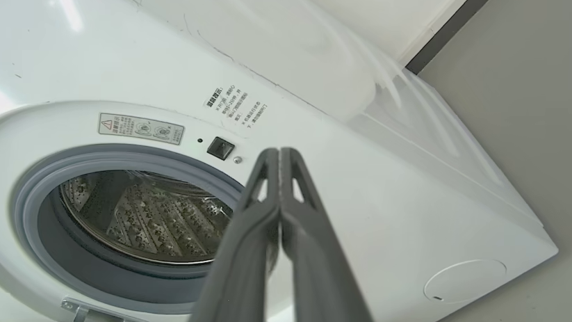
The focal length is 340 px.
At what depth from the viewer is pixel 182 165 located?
14.51 inches

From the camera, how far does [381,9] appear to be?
827 millimetres

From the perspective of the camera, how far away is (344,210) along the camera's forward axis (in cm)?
38.9

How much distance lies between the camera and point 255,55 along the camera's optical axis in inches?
12.15

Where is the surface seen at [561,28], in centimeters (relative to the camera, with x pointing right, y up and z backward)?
(50.6, 24.3, -61.3)

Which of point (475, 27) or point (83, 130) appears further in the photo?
point (475, 27)

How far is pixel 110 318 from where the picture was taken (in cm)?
56.7

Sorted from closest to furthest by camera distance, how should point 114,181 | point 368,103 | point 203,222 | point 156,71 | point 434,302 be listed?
point 156,71 < point 368,103 < point 434,302 < point 114,181 < point 203,222

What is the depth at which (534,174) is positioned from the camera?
559 millimetres

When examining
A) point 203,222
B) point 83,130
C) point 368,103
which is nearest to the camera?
point 83,130

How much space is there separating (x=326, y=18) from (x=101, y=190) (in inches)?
23.07

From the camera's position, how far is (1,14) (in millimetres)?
245

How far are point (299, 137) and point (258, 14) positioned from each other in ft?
0.61

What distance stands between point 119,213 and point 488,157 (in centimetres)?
75.3

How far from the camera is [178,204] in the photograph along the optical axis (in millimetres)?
864

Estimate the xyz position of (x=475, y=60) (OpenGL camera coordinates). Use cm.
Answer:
(43.0, 23.0, -77.3)

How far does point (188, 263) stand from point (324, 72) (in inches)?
17.70

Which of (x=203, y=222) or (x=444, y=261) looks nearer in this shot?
(x=444, y=261)

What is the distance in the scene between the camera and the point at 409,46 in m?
0.89

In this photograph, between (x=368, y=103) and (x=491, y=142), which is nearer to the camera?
(x=368, y=103)

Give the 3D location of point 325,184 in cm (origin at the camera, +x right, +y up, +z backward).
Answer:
(4.1, -2.4, -36.3)

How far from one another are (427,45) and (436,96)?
0.17 meters

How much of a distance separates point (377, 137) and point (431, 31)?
2.140ft
